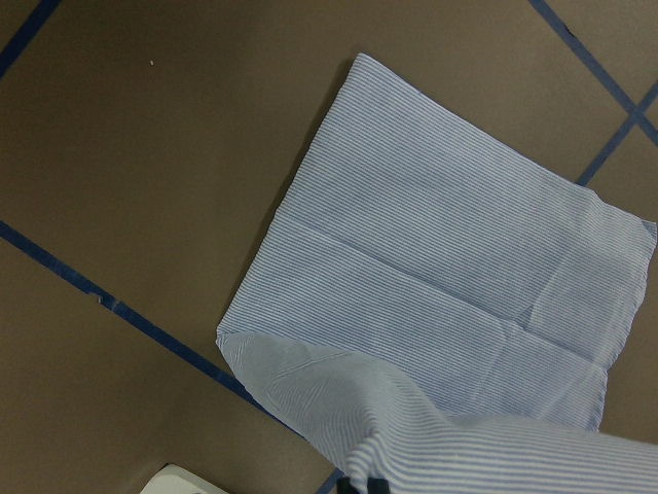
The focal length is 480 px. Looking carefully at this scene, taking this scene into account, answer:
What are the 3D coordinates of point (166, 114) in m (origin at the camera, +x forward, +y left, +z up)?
(0.345, 0.118, 0.097)

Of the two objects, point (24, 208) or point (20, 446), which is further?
point (20, 446)

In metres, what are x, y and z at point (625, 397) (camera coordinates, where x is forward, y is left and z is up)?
(0.453, -0.281, -0.141)

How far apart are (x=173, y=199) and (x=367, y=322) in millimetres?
178

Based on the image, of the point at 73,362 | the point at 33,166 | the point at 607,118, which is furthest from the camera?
the point at 607,118

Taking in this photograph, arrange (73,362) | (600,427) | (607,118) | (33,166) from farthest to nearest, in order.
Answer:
(600,427) > (607,118) > (73,362) > (33,166)

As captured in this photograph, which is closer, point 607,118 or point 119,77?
point 119,77

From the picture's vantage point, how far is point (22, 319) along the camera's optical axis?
347 mm

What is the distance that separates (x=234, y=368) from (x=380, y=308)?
12.3 cm

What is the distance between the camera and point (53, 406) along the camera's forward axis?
0.36 metres

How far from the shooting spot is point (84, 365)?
361 mm

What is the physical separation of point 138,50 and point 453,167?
0.828 feet

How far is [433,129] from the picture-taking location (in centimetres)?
38.2

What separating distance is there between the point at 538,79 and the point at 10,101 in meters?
0.40

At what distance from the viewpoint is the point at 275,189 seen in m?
0.37

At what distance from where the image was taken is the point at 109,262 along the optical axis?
13.93 inches

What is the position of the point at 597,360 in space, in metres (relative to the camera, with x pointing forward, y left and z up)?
(0.432, -0.243, -0.100)

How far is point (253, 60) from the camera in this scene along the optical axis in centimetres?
35.0

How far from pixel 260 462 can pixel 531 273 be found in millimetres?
278

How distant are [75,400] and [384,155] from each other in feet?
1.00

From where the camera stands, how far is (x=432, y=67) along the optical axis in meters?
0.37

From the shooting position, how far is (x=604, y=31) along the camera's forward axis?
0.39 metres
